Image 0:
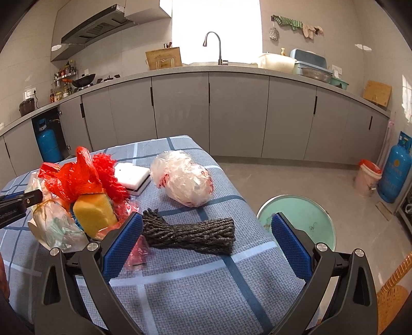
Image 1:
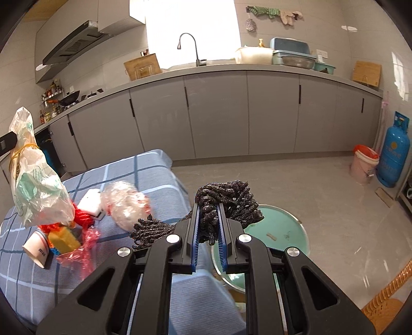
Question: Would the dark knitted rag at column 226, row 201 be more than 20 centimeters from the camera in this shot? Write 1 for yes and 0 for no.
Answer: 0

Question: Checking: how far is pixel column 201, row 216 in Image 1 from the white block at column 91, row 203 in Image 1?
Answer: 30.0 centimeters

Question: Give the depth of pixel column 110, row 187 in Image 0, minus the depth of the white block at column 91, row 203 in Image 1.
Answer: -6.4 centimeters

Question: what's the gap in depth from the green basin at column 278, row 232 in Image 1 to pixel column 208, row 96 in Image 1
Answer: 62.3 centimeters

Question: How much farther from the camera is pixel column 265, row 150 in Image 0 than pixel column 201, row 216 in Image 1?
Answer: 110.8 centimeters

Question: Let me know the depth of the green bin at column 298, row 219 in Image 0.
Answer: 39.8 centimeters

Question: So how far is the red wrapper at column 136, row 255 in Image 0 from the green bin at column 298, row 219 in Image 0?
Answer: 43.6 centimeters

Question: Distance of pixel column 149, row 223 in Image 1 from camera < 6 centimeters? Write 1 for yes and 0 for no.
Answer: 0

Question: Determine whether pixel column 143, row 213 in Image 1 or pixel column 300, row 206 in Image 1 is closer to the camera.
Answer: Pixel column 143, row 213 in Image 1

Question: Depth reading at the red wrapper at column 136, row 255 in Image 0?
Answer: 15.0 centimeters

